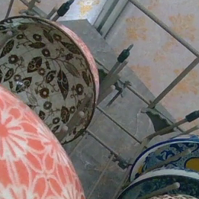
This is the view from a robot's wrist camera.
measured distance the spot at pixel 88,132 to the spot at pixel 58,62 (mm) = 114
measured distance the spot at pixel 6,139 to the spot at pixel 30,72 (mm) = 240
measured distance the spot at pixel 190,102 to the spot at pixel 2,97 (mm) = 525
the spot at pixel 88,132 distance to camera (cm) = 37.1
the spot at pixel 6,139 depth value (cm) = 6.4
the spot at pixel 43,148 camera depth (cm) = 7.3
